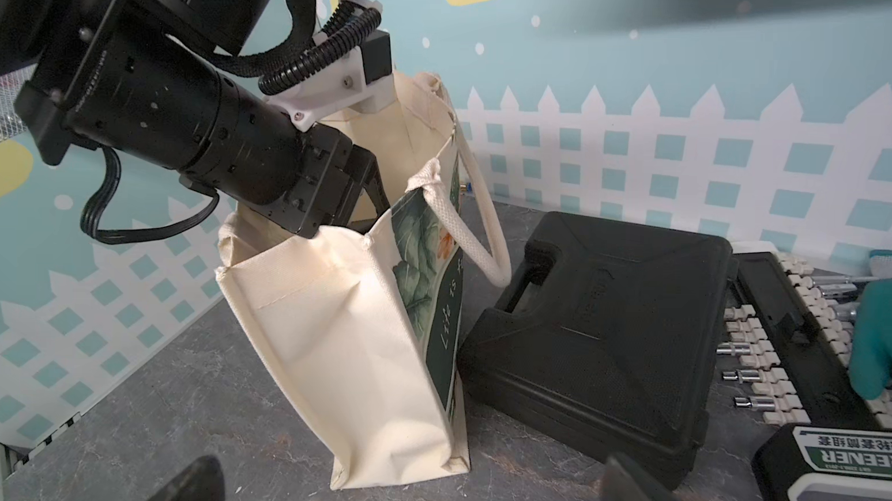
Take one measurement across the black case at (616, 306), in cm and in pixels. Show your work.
True span: about 22.9 cm
Endpoints: (562, 441), (650, 226)
Apparent span = sqrt((650 - 562)^2 + (441 - 226)^2) = 232 px
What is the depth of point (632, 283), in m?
0.367
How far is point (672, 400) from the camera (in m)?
0.285
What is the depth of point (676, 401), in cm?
28.3
